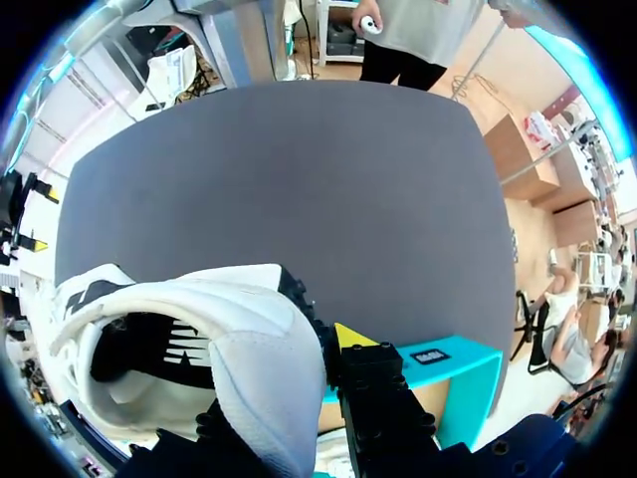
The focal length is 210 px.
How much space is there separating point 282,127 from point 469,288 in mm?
529

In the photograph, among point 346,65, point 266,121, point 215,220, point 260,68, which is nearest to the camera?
point 215,220

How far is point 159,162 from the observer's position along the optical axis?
39.1 centimetres

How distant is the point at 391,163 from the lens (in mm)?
393

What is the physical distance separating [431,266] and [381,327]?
149 millimetres

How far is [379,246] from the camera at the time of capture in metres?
0.364

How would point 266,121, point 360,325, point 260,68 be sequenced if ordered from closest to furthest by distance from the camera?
1. point 360,325
2. point 266,121
3. point 260,68

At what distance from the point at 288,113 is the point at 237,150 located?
14.6 cm

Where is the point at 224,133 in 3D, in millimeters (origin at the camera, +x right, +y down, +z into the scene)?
(-211, -253, 402)

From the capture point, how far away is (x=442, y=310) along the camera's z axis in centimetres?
34.5

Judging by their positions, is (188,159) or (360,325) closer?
(360,325)

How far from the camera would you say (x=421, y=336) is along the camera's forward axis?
1.106 ft

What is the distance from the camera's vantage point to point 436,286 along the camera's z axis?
1.159 feet

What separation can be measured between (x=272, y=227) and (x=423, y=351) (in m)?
0.344

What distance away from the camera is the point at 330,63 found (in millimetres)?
1396

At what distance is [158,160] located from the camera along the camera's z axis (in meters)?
0.393

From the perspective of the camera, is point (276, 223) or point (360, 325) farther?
point (276, 223)

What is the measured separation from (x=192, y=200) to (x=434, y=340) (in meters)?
0.561

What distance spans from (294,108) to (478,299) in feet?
1.968

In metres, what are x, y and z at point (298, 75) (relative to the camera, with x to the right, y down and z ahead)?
(-0.103, -0.946, 0.897)

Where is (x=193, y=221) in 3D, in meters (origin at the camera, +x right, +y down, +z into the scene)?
(-0.245, -0.045, 0.367)

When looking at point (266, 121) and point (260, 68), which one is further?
point (260, 68)

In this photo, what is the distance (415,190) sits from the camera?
0.385 m
